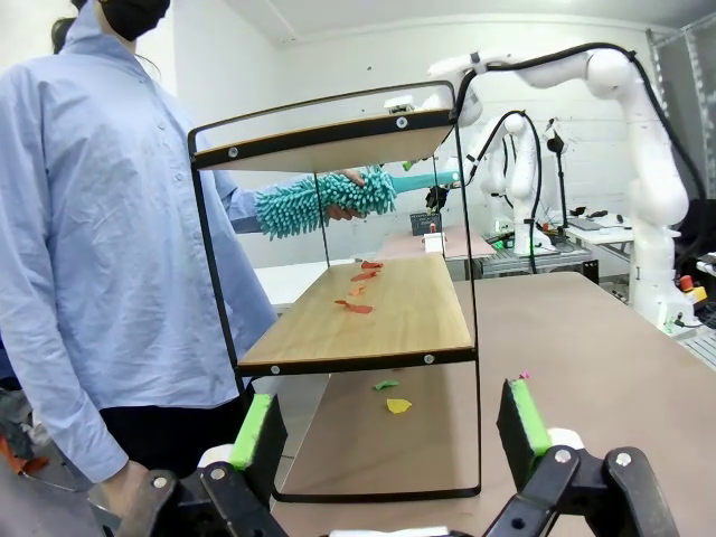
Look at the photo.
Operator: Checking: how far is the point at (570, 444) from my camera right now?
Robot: 9.6 centimeters.
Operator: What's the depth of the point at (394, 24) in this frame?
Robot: 322.1 centimeters.
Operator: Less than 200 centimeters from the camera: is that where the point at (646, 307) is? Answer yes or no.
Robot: Yes.
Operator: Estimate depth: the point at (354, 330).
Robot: 37.4 centimeters.
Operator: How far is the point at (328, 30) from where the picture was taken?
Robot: 325.4 centimeters.
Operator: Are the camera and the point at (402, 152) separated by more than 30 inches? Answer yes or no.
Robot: No.
